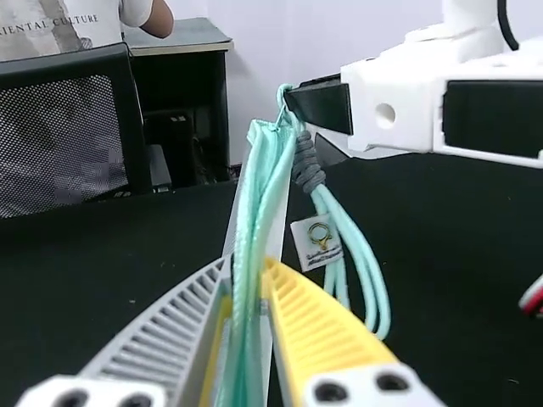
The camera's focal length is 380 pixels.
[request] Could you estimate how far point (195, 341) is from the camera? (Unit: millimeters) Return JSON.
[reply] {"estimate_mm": 89}
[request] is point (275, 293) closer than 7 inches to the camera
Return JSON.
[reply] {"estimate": true}
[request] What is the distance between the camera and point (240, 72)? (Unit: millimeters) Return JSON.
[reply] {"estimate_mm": 1606}
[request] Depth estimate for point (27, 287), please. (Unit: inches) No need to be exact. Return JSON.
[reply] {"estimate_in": 15}
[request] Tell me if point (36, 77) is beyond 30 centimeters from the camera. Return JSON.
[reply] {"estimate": true}
